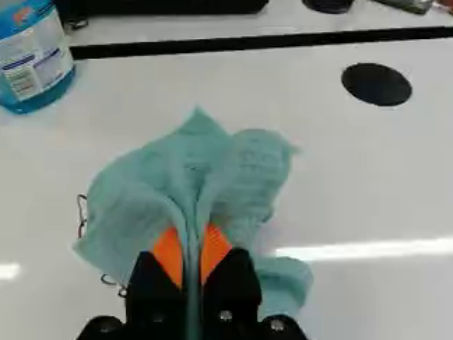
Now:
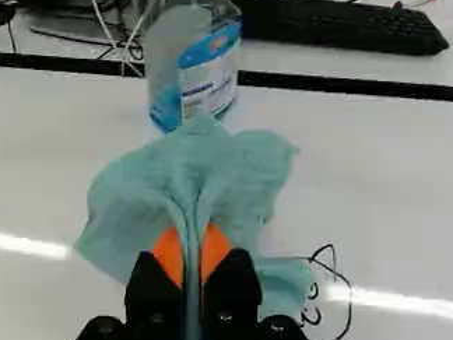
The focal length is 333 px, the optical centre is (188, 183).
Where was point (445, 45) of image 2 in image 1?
[266, 0]
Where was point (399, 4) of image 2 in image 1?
out of view
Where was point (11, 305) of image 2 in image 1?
out of view
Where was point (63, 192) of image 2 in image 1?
out of view
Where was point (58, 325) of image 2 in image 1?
out of view
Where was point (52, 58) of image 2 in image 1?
out of view
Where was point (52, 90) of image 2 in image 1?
out of view
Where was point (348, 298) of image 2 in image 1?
hidden
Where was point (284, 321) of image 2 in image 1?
on the gripper
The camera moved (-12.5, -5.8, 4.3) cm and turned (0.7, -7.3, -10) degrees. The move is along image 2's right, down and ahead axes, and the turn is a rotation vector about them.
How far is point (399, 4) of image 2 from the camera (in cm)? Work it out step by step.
Match in image 1: out of view, so can't triangulate
Estimated depth ≈ 55.3 cm
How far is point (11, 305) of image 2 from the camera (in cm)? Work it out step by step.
Match in image 1: out of view, so can't triangulate
Estimated depth ≈ 27.8 cm
